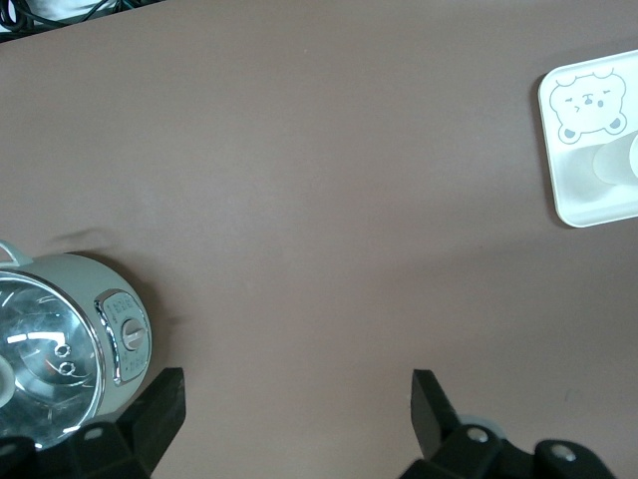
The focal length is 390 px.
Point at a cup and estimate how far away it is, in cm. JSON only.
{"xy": [616, 157], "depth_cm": 49.9}
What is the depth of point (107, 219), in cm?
57.1
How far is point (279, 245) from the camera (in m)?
0.564
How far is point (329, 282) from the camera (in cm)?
56.6
